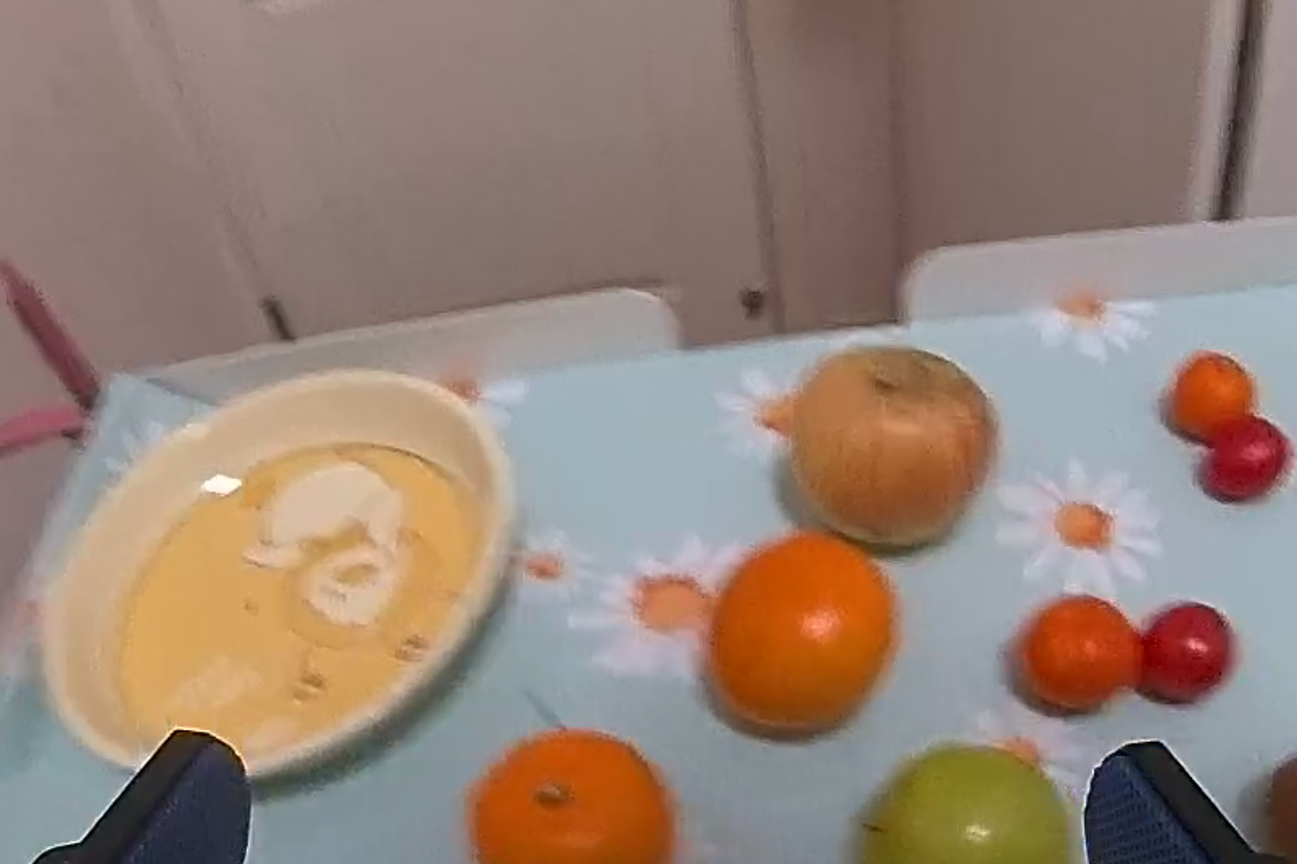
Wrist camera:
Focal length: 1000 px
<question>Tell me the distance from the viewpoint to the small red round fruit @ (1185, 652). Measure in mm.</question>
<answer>271mm.</answer>
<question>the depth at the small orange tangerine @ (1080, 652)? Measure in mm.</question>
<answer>273mm.</answer>
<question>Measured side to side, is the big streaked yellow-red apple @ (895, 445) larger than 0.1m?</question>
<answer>No.</answer>
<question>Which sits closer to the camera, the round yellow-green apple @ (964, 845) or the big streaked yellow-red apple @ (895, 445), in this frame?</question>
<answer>The round yellow-green apple.</answer>
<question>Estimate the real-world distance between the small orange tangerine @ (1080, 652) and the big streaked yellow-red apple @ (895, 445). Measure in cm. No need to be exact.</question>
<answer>9cm.</answer>
